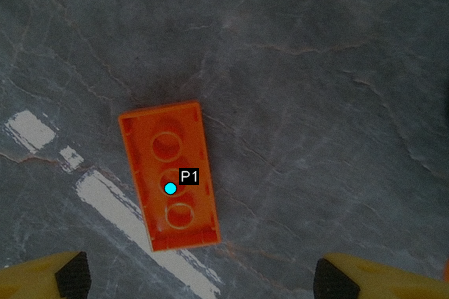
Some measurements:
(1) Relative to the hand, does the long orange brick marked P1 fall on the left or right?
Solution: left
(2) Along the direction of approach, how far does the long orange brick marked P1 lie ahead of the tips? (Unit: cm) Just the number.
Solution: 4.4
